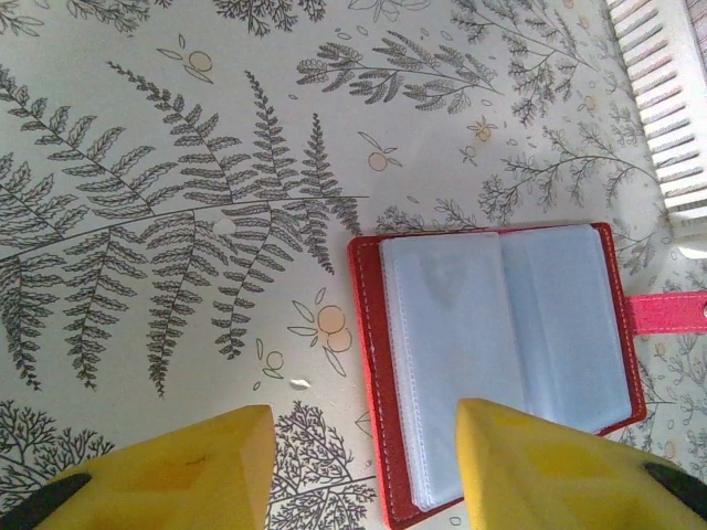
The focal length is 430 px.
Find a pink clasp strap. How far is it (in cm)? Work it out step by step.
Pixel: (668, 313)
Edges: (666, 292), (668, 334)
Apparent size = √((668 − 666)² + (334 − 292)²) = 42 px
True size ≈ 2.2 cm
Depth = focal length × true size / apparent size = 430 × 2.2 / 42 = 22.5 cm
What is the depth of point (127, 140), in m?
0.13
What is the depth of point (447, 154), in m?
0.19
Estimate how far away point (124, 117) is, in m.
0.13
